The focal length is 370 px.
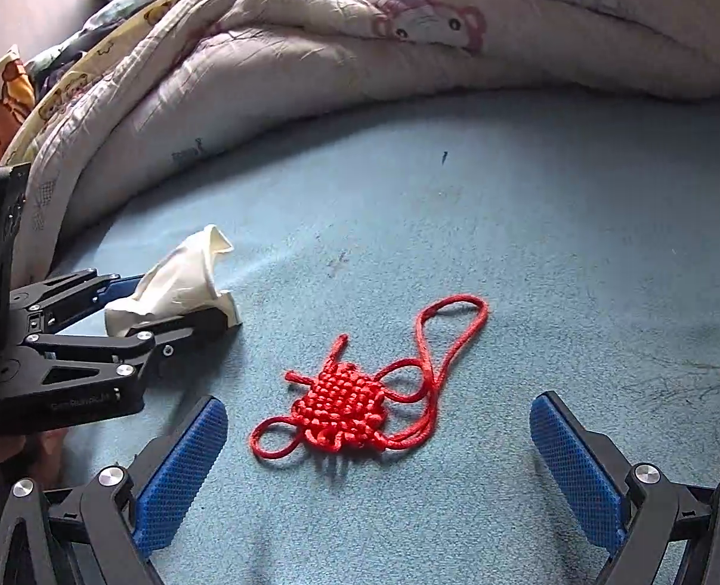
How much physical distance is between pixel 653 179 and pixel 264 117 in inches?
13.78

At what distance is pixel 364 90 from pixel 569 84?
19.6cm

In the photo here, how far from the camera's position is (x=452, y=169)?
0.755 feet

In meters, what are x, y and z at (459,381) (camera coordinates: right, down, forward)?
(0.037, 0.034, 0.134)

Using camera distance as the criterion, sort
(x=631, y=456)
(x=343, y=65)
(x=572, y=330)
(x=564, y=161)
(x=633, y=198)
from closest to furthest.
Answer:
(x=631, y=456) → (x=572, y=330) → (x=633, y=198) → (x=564, y=161) → (x=343, y=65)

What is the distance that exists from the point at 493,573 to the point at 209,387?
0.150 meters

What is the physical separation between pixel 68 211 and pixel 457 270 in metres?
0.498

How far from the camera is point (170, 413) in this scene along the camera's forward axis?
6.55 inches

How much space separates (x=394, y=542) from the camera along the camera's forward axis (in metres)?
0.101

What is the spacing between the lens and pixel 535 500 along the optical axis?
95 millimetres

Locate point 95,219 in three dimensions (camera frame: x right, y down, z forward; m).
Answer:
(-0.368, -0.101, 0.408)

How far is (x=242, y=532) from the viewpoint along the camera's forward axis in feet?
0.380

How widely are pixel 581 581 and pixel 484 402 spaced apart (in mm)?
76

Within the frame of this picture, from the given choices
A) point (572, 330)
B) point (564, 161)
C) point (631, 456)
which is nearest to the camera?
point (631, 456)

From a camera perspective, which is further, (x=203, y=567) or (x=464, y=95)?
(x=464, y=95)

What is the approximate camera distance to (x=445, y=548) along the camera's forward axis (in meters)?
0.095

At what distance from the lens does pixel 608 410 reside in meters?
0.105

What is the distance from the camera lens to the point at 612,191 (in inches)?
6.81

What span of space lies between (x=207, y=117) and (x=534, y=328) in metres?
0.366

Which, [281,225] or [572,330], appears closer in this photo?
[572,330]

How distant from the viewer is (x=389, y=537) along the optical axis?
0.103 m

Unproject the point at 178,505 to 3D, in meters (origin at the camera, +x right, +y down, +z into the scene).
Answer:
(-0.048, 0.055, 0.076)
